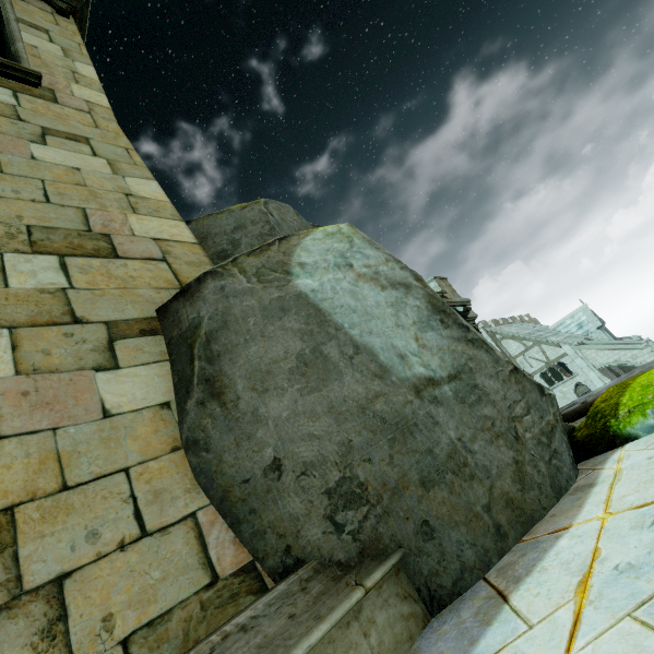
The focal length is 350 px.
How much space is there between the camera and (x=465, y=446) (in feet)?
7.06

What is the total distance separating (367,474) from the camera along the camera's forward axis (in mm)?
1968

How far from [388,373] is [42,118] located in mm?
4199

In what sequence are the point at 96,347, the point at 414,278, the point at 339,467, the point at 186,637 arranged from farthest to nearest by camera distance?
the point at 414,278, the point at 96,347, the point at 339,467, the point at 186,637

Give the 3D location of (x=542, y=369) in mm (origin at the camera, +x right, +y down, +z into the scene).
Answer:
(22774, 4478, 36869)

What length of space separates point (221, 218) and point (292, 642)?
4.07 meters

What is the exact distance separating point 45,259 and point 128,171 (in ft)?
5.59

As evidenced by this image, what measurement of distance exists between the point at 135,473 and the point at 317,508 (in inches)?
36.9

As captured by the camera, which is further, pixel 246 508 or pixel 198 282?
pixel 198 282

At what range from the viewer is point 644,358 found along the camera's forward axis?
3112 cm

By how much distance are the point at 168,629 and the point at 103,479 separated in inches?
27.2

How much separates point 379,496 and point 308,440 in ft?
1.60

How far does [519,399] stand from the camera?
96.9 inches

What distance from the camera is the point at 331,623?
1.44 meters

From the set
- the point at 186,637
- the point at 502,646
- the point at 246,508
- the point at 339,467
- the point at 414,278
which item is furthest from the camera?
the point at 414,278

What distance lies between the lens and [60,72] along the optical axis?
421 cm

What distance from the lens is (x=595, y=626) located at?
110cm

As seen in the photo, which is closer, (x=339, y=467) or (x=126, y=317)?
(x=339, y=467)

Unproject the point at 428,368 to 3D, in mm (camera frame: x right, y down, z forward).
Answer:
(667, 270, 2291)

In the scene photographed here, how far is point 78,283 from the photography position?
2.35m

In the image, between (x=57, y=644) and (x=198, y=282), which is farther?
(x=198, y=282)

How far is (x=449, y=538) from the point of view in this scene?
6.21ft

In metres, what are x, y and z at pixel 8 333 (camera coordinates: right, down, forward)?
(-1.72, 0.03, 1.90)
